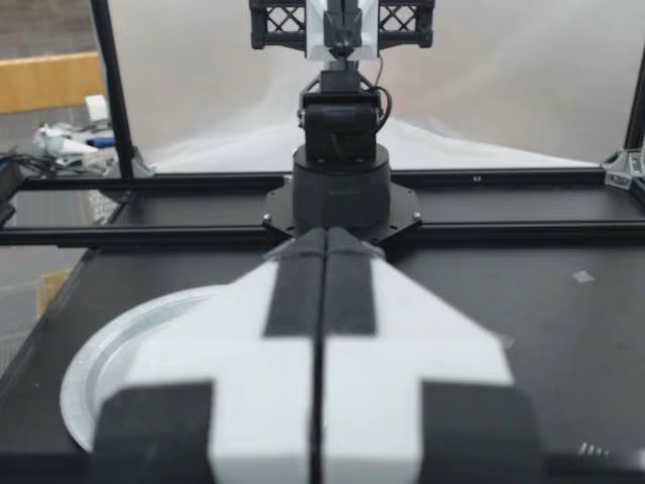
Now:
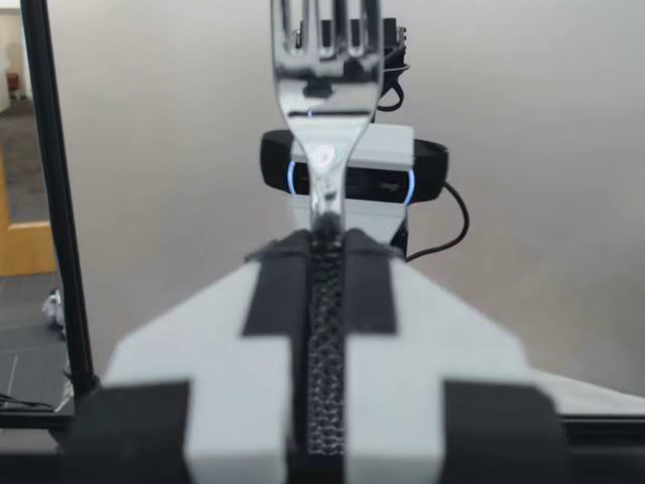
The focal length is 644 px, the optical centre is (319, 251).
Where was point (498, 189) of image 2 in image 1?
out of view
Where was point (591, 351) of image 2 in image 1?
[529, 127]
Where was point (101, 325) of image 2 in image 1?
[134, 106]
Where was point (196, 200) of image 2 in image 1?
out of view
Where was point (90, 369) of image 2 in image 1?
[129, 141]
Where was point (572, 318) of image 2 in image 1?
[516, 100]
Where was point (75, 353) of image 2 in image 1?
[117, 126]
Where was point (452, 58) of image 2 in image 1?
out of view
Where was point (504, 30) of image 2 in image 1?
out of view
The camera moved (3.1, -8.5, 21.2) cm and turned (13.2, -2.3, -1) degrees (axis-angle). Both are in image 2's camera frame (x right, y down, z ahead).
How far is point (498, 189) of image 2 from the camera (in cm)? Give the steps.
In image 1: out of view, so can't triangulate
Estimated depth ≈ 81.0 cm
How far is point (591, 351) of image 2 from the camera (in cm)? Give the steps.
In image 1: (529, 127)
Lens distortion: small
Without the rotation = (529, 127) rotated by (-13.2, 2.3, 1) degrees = (555, 280)
Shift in y = 280 - 351 = -71 px
Pixels from centre = 280 - 251 = 29 px
Depth = (focal length · move down - pixels from centre · move ahead) / shift = (644 · (-8.5) - 29 · 21.2) / (-71) = (-5474 - 614.8) / (-71) = -6088.8 / (-71) = 85.8 cm
